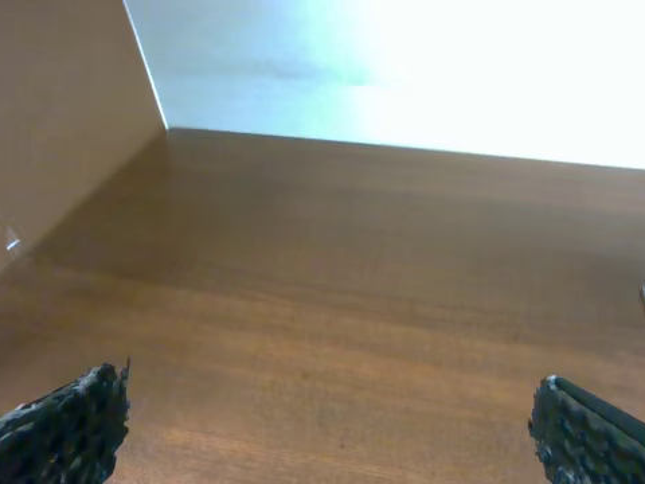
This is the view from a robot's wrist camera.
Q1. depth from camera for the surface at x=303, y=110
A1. 32.2 inches.

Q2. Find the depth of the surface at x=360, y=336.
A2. 19.1 inches.

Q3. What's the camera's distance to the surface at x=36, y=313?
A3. 20.9 inches.

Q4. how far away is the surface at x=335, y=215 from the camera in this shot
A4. 26.0 inches.

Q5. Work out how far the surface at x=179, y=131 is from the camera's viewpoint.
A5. 35.1 inches.

